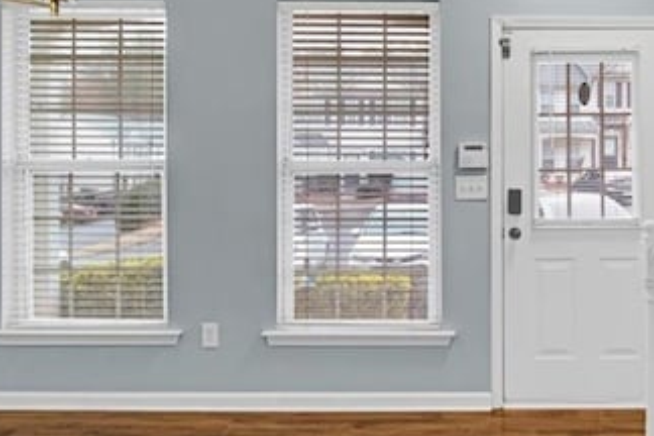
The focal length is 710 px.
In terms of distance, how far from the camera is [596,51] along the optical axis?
3.54 m

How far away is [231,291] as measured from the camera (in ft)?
12.7

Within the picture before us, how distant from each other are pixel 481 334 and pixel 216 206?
154 cm

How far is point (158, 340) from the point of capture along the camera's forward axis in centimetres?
391

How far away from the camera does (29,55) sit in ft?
13.0

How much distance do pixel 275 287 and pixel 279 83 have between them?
3.52 ft

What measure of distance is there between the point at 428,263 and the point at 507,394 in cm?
80

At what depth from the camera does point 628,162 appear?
3.58 meters

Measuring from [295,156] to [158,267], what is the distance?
935 mm

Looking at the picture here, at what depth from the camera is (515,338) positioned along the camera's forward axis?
3705 mm

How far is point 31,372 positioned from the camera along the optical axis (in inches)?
159

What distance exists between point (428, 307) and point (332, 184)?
0.84 m

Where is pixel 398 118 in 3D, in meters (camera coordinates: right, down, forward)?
(0.39, -0.54, 3.76)

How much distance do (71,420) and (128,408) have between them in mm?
264

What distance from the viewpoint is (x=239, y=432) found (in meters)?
3.55

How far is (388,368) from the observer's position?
12.4 feet

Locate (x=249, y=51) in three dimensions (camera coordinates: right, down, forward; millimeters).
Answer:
(-399, -879, 3759)

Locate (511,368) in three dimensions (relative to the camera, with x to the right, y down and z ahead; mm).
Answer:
(977, 788, 3718)
